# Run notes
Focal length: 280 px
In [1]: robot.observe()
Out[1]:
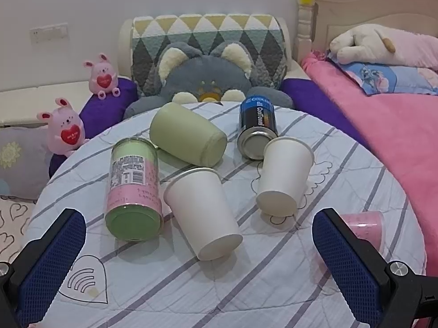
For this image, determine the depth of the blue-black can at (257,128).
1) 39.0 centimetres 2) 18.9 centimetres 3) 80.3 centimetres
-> 1) 39.0 centimetres
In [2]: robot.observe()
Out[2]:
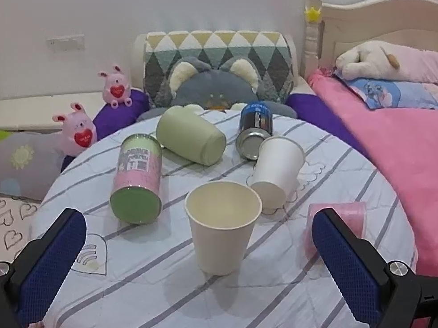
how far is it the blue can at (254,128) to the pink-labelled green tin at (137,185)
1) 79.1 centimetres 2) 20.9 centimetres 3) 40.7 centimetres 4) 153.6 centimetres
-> 2) 20.9 centimetres
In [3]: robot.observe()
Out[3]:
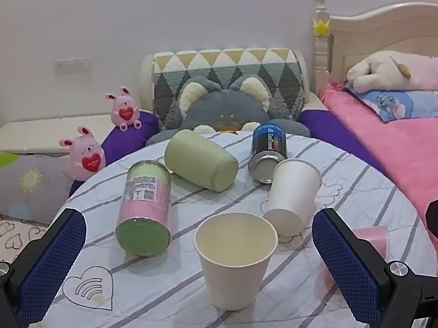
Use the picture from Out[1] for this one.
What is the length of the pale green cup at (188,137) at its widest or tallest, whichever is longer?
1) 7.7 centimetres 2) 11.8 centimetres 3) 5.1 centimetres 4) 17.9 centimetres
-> 2) 11.8 centimetres
